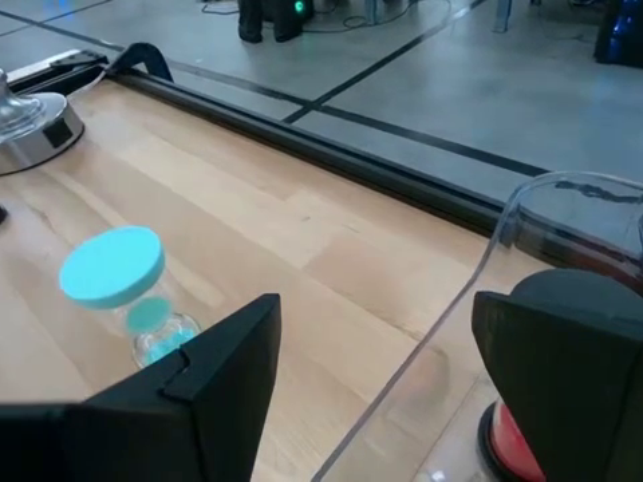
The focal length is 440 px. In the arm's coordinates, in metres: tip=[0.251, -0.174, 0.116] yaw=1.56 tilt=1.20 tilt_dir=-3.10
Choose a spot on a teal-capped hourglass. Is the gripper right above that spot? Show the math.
Teal-capped hourglass: at (111, 269)
Where the gripper would land: below the image
Offset right in the image ≈ -0.115 m
Offset up in the image ≈ 0.061 m
Image right, in the arm's axes = (cos(yaw), sin(yaw)) = (cos(1.56), sin(1.56)) = (0.011, 1.000)
Image up, in the arm's axes = (-sin(yaw), cos(yaw)) = (-1.000, 0.011)
Move = offset right × image right + offset up × image up = -0.115 × (0.011, 1.000) + 0.061 × (-1.000, 0.011) = (-0.062, -0.114) m
Goal = tip + move = (0.251, -0.174) + (-0.062, -0.114) = (0.189, -0.288) m
Distance to move = √((-0.062)² + (-0.114)²) = 0.130 m
Lined up (within 0.02 m)? 0.130 ≥ 0.02, so no
